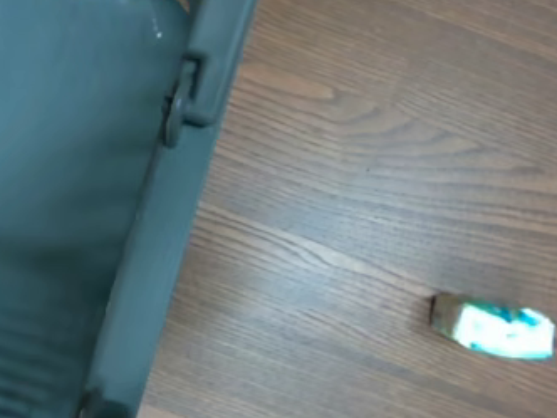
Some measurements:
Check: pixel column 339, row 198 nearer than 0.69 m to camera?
Yes.

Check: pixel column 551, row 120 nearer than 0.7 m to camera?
Yes.

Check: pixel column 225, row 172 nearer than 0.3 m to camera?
No.

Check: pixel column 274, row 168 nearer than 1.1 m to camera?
Yes.

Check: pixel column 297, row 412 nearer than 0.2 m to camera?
No.

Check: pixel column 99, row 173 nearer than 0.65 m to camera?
Yes.

